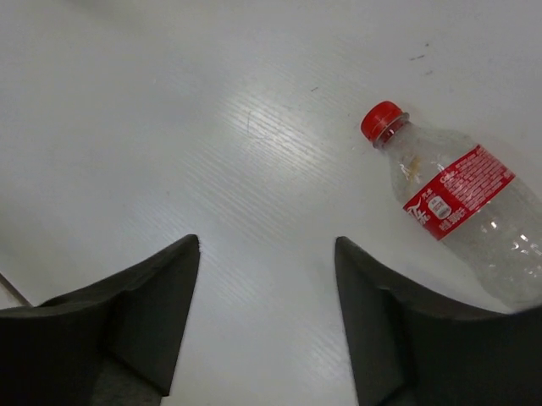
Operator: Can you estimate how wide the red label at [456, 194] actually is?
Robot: 0.029 m
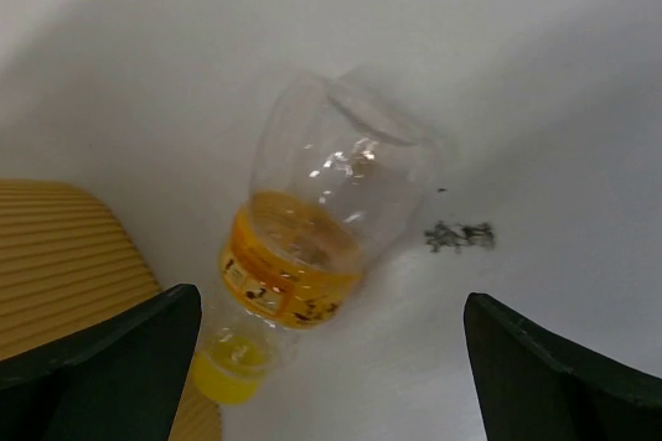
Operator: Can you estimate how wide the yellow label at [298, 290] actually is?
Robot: 0.052 m
